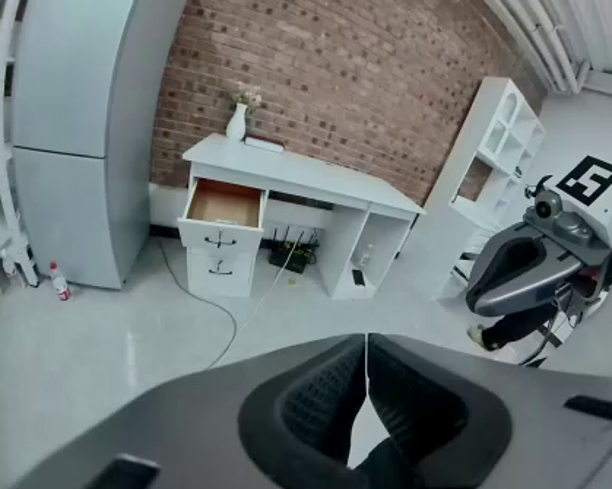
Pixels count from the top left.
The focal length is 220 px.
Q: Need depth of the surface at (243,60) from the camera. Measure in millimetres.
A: Looks like 1167 millimetres.
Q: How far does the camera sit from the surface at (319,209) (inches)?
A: Maybe 68.4 inches.
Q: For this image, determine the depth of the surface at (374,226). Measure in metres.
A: Maybe 1.674 metres.
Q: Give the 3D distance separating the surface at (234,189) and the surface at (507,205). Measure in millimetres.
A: approx 2978 millimetres
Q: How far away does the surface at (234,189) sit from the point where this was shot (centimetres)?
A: Close to 117.9 centimetres.
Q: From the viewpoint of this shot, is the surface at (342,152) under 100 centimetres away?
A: no
